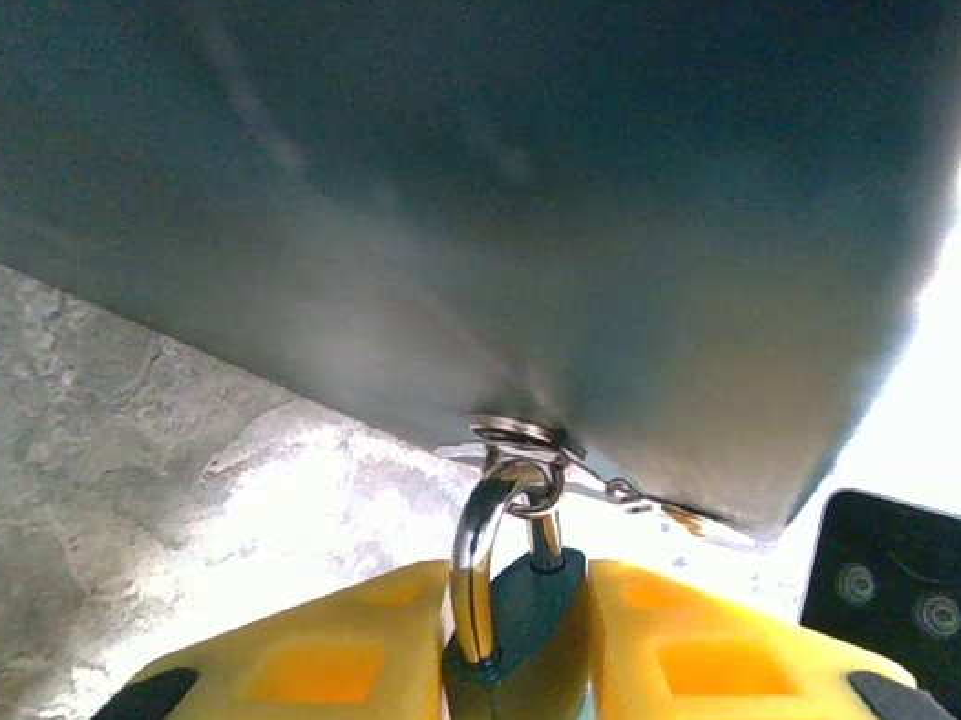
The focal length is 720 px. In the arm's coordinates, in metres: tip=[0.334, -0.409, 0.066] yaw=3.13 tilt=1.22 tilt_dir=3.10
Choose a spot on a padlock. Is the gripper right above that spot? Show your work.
Padlock: at (519, 649)
Going straight down, the gripper lands at: (221, 509)
Offset right in the picture: about -0.012 m (measured in the arm's xy plane; from this camera angle, the point appears right of the landing spot)
Offset up in the picture: about 0.006 m (measured in the arm's xy plane; from this camera angle, the point appears below the landing spot)
Picture right, in the arm's axes = (cos(yaw), sin(yaw)) = (cos(3.13), sin(3.13)) = (-1.000, 0.012)
Picture up, in the arm's axes = (-sin(yaw), cos(yaw)) = (-0.012, -1.000)
Move = offset right * picture right + offset up * picture up = -0.012 * (-1.000, 0.012) + 0.006 * (-0.012, -1.000) = (0.012, -0.006) m
New position = tip + move = (0.334, -0.409) + (0.012, -0.006) = (0.346, -0.415) m
Distance to move = sqrt(0.012^2 + (-0.006)^2) = 0.013 m
Lined up (within 0.02 m)? 0.013 < 0.02, so yes
